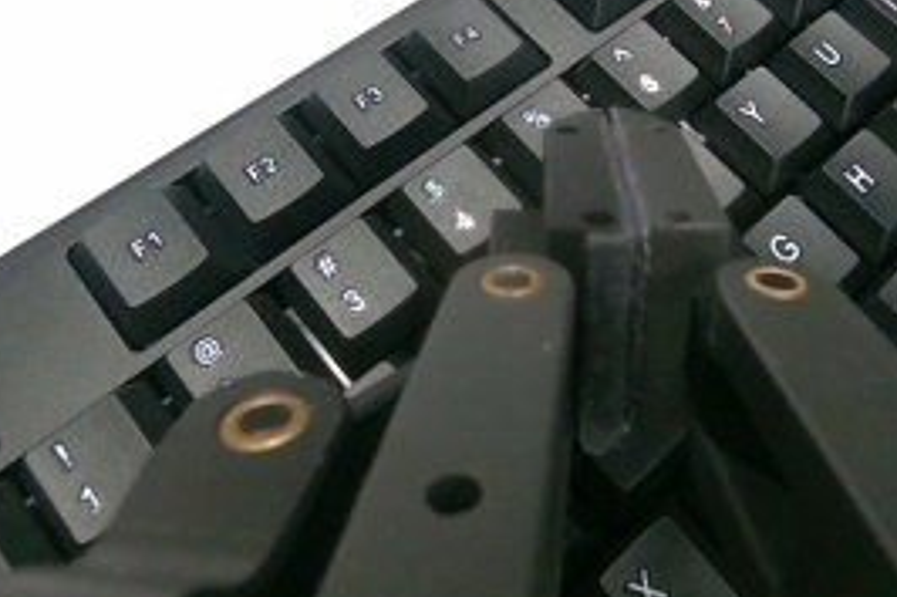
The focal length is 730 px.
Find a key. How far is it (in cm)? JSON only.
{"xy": [153, 258], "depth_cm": 9.9}
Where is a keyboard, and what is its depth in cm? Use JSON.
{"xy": [858, 72], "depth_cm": 12.1}
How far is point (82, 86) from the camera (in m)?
0.132
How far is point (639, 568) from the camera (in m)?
0.089
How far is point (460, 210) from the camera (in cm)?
10.5
